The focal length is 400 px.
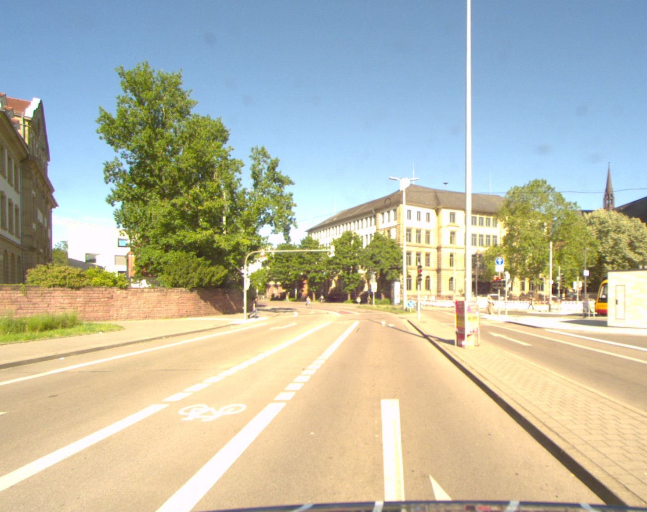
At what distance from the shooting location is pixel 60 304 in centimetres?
2574

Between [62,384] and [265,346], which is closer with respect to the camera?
[62,384]

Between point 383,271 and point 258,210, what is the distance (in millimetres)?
37133

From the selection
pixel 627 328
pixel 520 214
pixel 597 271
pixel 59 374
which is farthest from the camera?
pixel 597 271

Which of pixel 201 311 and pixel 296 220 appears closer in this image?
pixel 201 311

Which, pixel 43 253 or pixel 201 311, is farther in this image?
pixel 43 253

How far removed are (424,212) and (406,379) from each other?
2911 inches

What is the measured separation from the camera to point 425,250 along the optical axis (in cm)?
7778

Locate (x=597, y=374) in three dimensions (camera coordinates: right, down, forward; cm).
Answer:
(583, 247, 750)

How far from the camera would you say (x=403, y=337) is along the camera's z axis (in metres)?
15.7

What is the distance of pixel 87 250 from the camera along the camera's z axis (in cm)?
8287

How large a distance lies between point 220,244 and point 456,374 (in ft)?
88.0

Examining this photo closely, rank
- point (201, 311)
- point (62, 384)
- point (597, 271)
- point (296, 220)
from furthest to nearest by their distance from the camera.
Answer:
point (597, 271)
point (296, 220)
point (201, 311)
point (62, 384)

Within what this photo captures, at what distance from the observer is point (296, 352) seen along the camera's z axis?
41.6 feet

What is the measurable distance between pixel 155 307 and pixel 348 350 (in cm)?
2159

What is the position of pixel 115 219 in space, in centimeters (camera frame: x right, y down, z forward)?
(-1736, -292, 3801)

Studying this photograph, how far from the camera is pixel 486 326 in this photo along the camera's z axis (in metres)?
20.6

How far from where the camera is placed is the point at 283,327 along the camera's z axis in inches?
902

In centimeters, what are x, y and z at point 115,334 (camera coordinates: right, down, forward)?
(-896, 357, 1893)

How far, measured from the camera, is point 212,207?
33855mm

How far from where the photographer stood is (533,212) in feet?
198

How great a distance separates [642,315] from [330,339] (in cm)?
1463

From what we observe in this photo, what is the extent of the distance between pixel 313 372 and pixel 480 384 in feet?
12.8
